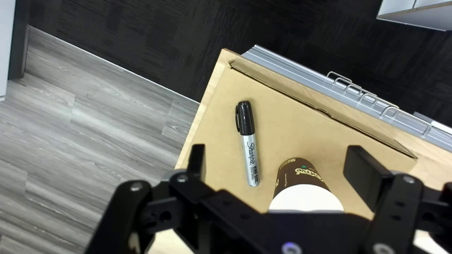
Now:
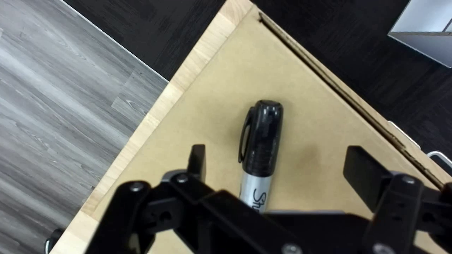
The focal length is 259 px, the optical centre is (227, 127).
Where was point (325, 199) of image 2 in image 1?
[287, 141]
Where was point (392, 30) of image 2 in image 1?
[379, 13]
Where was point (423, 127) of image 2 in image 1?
[436, 89]
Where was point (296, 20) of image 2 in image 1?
[293, 28]
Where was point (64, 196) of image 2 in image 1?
hidden
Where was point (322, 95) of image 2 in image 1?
[268, 93]
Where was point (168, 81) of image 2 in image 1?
[199, 103]
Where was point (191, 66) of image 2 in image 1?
[208, 90]
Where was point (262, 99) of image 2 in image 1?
[242, 101]
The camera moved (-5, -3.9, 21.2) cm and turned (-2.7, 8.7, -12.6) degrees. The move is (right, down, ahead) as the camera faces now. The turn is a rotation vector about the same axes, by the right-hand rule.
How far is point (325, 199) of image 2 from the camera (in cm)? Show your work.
In image 1: (287, 141)
Lens distortion: small
With the camera's turn undone = (287, 141) rotated by (2.7, -8.7, 12.6) degrees = (244, 137)
Shift in x = 244 − 325 = -81 px
Pixels from centre = 244 − 227 = 17 px
Depth = (focal length × move right − pixels from centre × move ahead) / shift = (259 × (-5) − 17 × 21.2) / (-81) = (-1295 − 360.4) / (-81) = -1655.4 / (-81) = 20.4 cm
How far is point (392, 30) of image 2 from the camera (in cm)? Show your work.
In image 1: (379, 13)
Lens distortion: small
With the camera's turn undone = (379, 13) rotated by (2.7, -8.7, 12.6) degrees = (353, 38)
Shift in x = 353 − 392 = -39 px
Pixels from centre = 353 − 227 = 126 px
Depth = (focal length × move right − pixels from centre × move ahead) / shift = (259 × (-5) − 126 × 21.2) / (-39) = (-1295 − 2671.2) / (-39) = -3966.2 / (-39) = 101.7 cm
